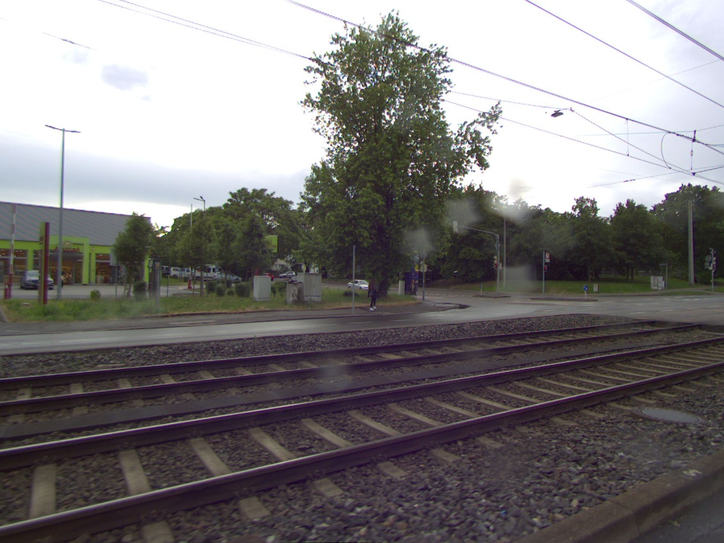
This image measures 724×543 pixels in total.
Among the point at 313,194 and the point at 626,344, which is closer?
the point at 626,344

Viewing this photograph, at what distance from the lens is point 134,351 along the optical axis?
818 centimetres

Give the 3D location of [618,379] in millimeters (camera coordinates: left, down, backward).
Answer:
(-4298, 1747, -7715)

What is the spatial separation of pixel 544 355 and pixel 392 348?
3.15 meters

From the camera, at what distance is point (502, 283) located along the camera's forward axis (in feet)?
184

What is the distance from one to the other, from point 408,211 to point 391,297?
5.29 m

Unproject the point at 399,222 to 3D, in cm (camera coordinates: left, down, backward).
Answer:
(-193, -245, -2351)

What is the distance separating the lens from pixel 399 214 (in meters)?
23.4

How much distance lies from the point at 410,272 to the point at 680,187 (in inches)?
2168

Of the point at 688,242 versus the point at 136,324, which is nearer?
the point at 136,324

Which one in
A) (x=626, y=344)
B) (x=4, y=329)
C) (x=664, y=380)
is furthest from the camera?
(x=4, y=329)

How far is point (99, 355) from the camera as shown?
7878 mm

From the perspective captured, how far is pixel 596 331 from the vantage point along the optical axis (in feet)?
47.0

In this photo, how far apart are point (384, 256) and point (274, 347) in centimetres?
1718

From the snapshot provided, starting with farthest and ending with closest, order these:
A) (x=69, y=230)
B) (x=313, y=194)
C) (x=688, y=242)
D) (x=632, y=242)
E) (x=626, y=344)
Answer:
(x=688, y=242)
(x=632, y=242)
(x=69, y=230)
(x=313, y=194)
(x=626, y=344)

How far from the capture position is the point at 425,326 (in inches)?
488

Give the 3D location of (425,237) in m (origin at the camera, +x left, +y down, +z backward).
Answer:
(-3.67, -1.92, -26.26)

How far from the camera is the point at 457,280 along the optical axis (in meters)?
63.5

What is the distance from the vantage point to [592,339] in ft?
39.1

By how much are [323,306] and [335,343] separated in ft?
35.0

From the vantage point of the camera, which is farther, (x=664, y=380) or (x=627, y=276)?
(x=627, y=276)

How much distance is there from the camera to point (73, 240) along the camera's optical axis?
45343 millimetres

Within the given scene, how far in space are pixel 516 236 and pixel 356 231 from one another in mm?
38272
